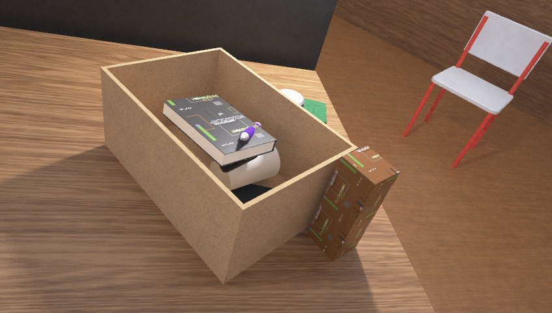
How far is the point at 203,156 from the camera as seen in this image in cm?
78.4

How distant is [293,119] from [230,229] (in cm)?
28.4

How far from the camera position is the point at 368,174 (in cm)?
55.6

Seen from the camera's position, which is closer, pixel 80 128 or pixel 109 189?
pixel 109 189

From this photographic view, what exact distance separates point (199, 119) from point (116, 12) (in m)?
0.620

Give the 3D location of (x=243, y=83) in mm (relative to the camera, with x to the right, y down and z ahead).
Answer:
(-67, -151, 785)

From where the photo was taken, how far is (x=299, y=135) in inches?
28.33

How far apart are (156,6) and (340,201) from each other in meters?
0.803

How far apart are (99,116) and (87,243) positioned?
0.332 m

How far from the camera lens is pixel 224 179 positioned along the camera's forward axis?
0.680m

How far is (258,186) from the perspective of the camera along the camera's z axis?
74.3 cm

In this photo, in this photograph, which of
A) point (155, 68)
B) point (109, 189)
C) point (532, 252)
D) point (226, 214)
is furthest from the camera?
point (532, 252)

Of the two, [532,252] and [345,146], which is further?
[532,252]

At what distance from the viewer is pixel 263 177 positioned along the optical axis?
28.54 inches

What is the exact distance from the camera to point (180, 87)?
0.789 m

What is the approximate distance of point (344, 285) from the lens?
0.626 metres

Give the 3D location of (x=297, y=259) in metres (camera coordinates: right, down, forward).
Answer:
(0.037, 0.175, 0.645)
